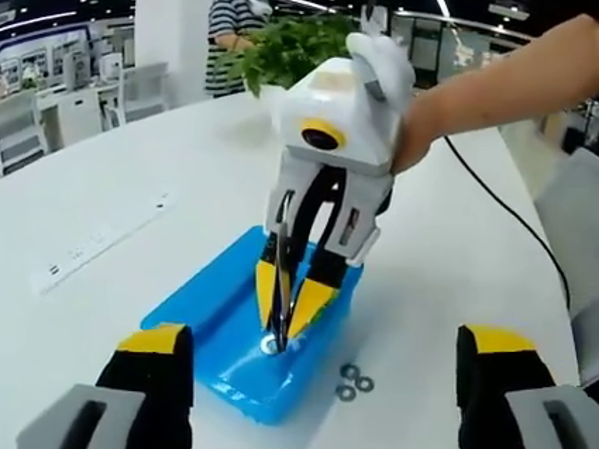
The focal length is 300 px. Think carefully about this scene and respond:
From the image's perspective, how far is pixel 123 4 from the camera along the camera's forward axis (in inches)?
132.16

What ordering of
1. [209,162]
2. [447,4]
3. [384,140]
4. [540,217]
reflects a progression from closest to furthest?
[384,140] → [540,217] → [209,162] → [447,4]

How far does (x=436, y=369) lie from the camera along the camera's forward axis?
0.723ft

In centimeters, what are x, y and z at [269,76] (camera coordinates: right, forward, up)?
(-7.4, 63.3, 34.3)

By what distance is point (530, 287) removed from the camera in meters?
0.289

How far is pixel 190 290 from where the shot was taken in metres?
0.238

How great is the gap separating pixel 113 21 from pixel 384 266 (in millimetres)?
5725

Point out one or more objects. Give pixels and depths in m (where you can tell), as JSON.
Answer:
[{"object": "tweezers", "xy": [279, 304], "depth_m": 0.200}, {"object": "container", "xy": [198, 342]}, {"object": "washer", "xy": [271, 345], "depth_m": 0.212}]

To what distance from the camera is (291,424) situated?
0.187 metres

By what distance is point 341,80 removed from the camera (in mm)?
149

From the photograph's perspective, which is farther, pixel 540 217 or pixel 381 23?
pixel 381 23

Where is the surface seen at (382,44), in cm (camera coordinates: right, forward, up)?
(4.6, 14.0, 10.1)

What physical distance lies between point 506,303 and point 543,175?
126.38 inches

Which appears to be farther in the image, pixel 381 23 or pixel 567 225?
pixel 381 23

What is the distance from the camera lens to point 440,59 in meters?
4.730

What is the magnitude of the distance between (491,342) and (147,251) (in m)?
0.372

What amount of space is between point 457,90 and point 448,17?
6149mm

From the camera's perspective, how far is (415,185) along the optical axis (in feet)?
1.730
